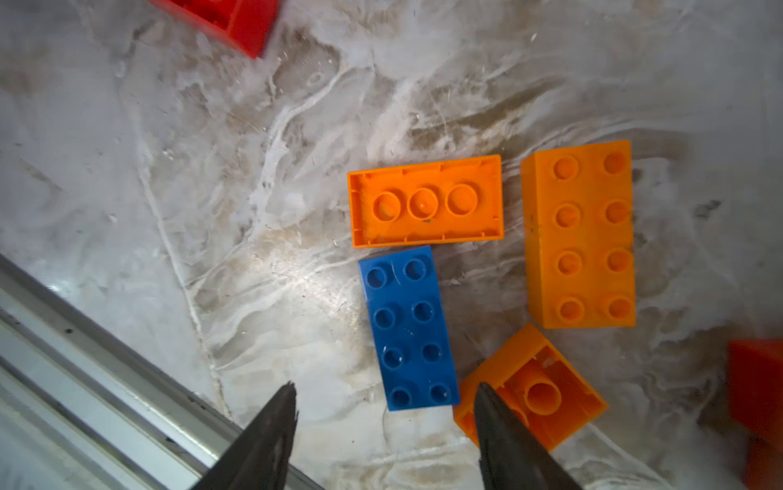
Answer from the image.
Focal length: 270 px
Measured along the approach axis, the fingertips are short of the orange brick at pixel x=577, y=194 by 3.5 centimetres.
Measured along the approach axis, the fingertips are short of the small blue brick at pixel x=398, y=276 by 3.6 centimetres.
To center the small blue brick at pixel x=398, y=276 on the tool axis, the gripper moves 0.7 centimetres to the right and 2.3 centimetres up.
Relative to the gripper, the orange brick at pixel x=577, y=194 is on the right.
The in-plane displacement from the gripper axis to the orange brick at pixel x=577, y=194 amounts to 7.2 centimetres to the right and 5.7 centimetres up.
